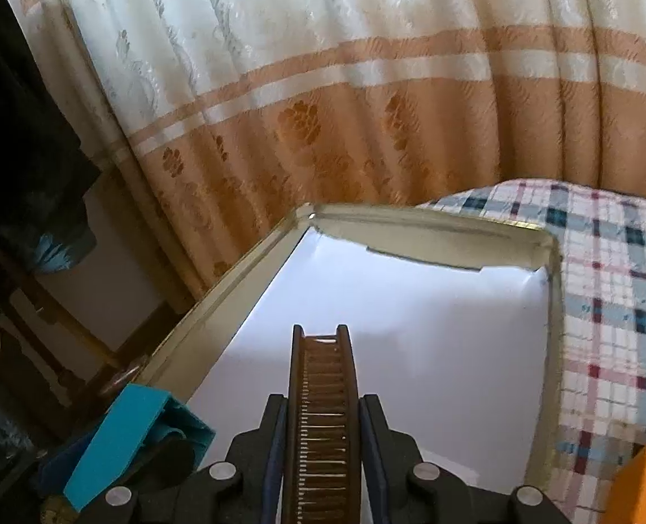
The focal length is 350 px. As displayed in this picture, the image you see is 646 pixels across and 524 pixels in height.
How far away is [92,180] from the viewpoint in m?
0.627

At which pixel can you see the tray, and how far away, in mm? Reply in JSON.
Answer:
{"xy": [226, 288], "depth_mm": 223}

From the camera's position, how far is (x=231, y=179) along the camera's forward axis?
2.228ft

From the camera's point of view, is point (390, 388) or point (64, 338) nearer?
point (390, 388)

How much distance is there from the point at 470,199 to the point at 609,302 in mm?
172

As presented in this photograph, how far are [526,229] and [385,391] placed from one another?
136 millimetres

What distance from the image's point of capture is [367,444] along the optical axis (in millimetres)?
89

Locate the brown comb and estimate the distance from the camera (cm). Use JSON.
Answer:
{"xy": [323, 423], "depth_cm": 10.6}

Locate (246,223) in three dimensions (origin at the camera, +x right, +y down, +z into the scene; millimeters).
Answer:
(-191, -99, 858)

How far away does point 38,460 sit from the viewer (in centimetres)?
9.4

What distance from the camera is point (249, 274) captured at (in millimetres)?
241

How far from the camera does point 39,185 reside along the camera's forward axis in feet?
1.549

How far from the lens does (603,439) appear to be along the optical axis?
118 mm

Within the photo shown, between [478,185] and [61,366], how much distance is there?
114.7 cm

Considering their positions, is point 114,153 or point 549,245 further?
point 114,153

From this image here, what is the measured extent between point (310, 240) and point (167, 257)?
3.279 feet

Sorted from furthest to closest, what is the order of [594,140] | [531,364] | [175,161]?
[175,161]
[594,140]
[531,364]

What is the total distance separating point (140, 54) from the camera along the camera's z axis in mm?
611

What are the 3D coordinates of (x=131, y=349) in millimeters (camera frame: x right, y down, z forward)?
(-781, 333, 1225)
